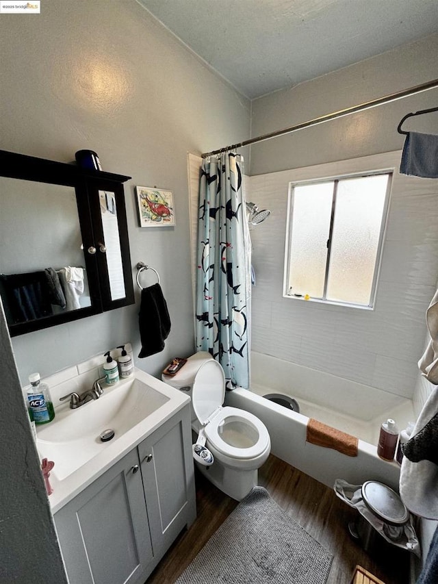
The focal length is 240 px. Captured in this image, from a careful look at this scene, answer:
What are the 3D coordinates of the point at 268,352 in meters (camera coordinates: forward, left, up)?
(2.49, -0.52, -0.64)

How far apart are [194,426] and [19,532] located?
1291 mm

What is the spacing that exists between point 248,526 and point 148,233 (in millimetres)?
1811

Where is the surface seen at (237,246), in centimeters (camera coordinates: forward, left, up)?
(169, -13, 33)

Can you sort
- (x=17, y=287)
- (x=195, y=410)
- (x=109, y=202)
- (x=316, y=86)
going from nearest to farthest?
1. (x=17, y=287)
2. (x=109, y=202)
3. (x=195, y=410)
4. (x=316, y=86)

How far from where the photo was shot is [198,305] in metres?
1.80

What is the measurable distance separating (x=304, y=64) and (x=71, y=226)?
189 cm

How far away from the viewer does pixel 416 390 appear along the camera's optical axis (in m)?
1.75

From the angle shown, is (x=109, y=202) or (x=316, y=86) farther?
(x=316, y=86)

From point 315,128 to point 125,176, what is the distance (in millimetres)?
1537

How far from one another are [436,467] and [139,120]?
1952 mm

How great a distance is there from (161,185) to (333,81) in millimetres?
1501

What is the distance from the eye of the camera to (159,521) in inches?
44.6

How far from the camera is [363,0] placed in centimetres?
120

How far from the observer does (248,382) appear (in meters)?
1.97

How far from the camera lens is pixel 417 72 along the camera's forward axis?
1.48 metres

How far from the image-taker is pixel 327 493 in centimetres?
154

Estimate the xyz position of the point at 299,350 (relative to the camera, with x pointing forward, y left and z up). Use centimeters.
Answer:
(229, -78, -57)

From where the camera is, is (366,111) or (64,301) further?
(366,111)

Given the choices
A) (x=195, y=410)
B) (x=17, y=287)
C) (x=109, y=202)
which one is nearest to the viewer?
(x=17, y=287)

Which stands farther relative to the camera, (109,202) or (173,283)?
(173,283)

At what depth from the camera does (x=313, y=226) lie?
209 cm

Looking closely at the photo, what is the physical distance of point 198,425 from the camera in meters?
1.56
